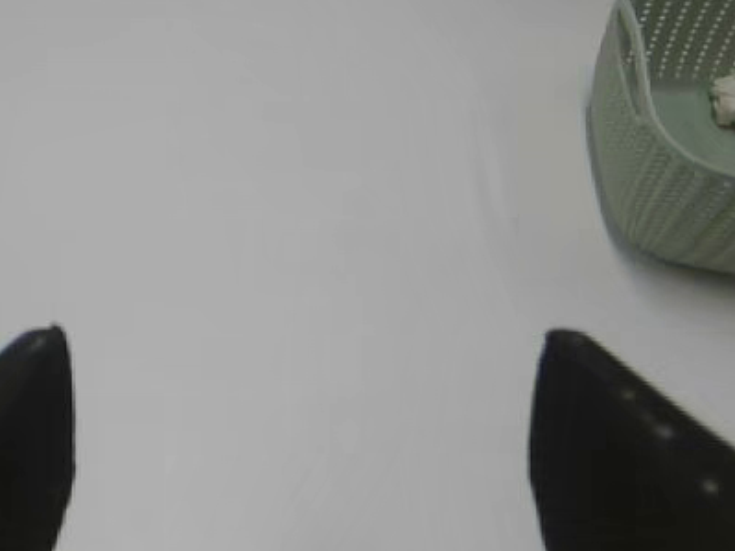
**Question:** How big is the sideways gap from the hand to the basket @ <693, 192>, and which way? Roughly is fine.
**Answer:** right by 7 inches

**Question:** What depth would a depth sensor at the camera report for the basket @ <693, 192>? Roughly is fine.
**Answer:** ~16 inches

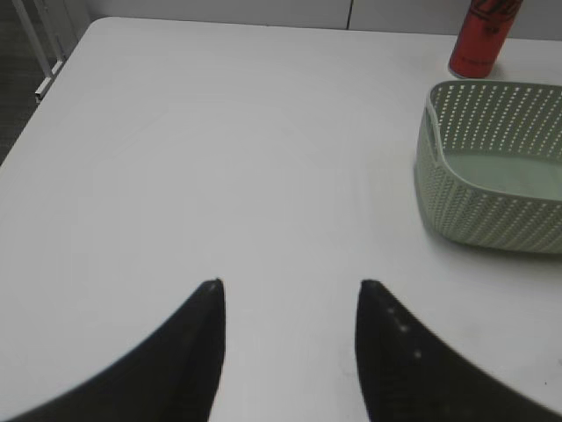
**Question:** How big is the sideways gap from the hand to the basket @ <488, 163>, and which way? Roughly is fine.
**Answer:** right by 9 inches

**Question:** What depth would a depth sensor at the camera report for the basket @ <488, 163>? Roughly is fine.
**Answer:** ~19 inches

